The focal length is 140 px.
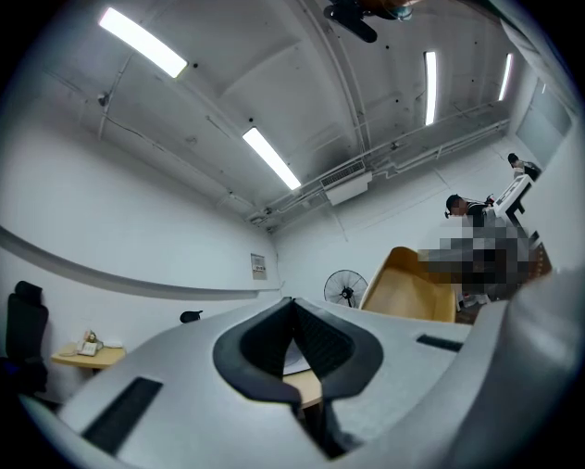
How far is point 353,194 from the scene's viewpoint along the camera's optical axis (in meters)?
2.946

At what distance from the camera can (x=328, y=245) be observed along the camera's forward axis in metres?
3.220

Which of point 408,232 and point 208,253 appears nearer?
point 208,253

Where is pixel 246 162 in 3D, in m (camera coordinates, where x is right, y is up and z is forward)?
(-0.830, 1.296, 2.275)

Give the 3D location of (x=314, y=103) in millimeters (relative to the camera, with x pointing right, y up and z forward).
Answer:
(335, 2026, 1645)

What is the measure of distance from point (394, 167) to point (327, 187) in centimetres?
155.4

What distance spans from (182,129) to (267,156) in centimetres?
139.0

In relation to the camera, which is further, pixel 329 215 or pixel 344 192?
pixel 329 215

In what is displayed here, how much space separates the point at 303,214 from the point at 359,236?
1562mm

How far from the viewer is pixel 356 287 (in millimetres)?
2249

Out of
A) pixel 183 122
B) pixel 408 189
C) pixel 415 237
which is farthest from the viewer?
pixel 408 189

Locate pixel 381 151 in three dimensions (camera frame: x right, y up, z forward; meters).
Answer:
(2.041, 1.885, 2.557)

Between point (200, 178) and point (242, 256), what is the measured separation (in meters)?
1.683

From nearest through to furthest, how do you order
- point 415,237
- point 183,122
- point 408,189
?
point 183,122, point 415,237, point 408,189

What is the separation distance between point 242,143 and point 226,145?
277mm

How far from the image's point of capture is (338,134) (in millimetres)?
2202

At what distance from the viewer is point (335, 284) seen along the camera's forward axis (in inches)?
96.43

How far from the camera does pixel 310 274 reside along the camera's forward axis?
322.3cm

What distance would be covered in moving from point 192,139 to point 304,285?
11.810 ft

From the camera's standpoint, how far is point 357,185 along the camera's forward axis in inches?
106.94

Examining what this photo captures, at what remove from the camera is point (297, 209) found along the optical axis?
3878mm

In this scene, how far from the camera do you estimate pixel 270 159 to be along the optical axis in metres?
1.799

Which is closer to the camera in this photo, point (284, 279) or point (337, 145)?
point (337, 145)
